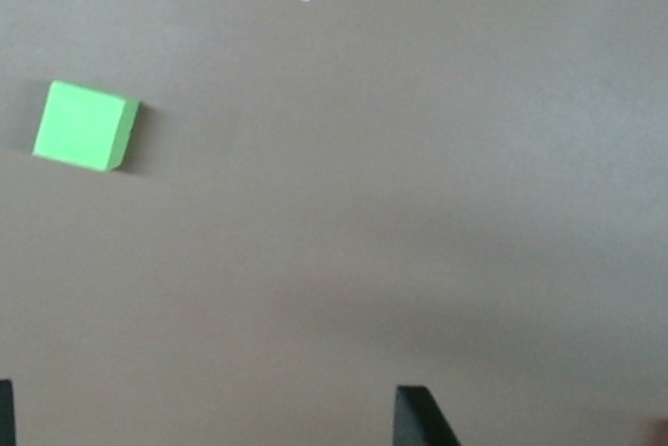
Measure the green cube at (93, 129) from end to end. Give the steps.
Physical size: about 6.7 cm
Edge pixels: (43, 117), (127, 138)
Size in pixels = sqrt((127 - 43)^2 + (138 - 117)^2) = 87 px
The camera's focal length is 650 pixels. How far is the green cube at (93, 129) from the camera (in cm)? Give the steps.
Depth = focal length * physical size / size in pixels = 650 * 6.7 / 87 = 50.1 cm
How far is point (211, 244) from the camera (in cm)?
57.2
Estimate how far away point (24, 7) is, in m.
0.557
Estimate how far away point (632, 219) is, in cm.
55.8
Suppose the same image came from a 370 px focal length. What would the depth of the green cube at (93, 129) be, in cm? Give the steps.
Depth = focal length * physical size / size in pixels = 370 * 6.7 / 87 = 28.5 cm
